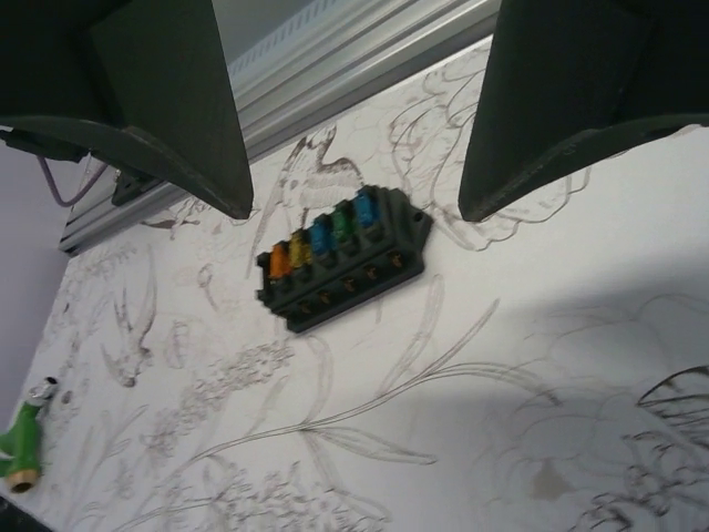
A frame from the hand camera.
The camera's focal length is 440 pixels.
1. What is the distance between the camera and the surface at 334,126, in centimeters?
31.6 centimetres
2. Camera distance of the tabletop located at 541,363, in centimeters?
16.7 centimetres
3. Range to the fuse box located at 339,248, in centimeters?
21.9 centimetres
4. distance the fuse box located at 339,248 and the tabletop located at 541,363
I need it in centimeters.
10.6 centimetres
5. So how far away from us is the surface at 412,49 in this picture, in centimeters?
28.7 centimetres
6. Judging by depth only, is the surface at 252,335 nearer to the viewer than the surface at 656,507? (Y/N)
N
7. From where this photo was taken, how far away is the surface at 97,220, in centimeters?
60.0 centimetres
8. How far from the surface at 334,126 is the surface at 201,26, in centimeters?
22.0 centimetres
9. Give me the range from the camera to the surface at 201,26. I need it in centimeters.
10.2 centimetres
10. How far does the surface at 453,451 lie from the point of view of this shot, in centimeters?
17.6 centimetres
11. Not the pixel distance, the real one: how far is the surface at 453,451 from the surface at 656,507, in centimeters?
6.9 centimetres
